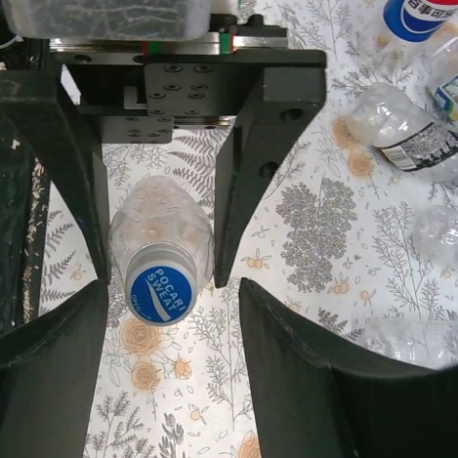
Query: Which half of the photo could you skip when looking for the cap @ (160,278), left or right?
Result: right
Query: To put the cap @ (160,278) dead centre, is aiming the camera a bit more to the left the correct fix?
Result: yes
